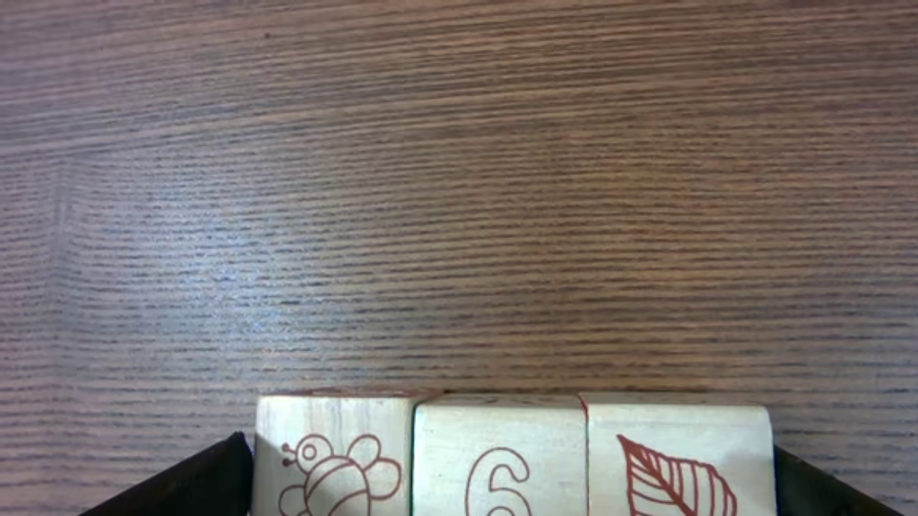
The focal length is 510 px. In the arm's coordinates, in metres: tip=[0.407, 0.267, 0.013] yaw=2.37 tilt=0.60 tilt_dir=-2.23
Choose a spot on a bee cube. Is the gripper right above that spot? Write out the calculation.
Bee cube: pixel (334, 441)
Going straight down, the gripper lands at: (497, 468)
Gap right in the image ~ -0.025 m
Gap up in the image ~ 0.007 m
Image right, in the arm's axes = (cos(yaw), sin(yaw)) = (cos(2.37), sin(2.37)) = (-0.717, 0.697)
Image up, in the arm's axes = (-sin(yaw), cos(yaw)) = (-0.697, -0.717)
Move = gap right * image right + gap up * image up = -0.025 * (-0.717, 0.697) + 0.007 * (-0.697, -0.717) = (0.013, -0.022) m
New position = tip + move = (0.407, 0.267) + (0.013, -0.022) = (0.420, 0.245) m
Distance to move = sqrt(0.013**2 + (-0.022)**2) = 0.026 m
Lined up (within 0.02 m)? 0.026 >= 0.02, so no
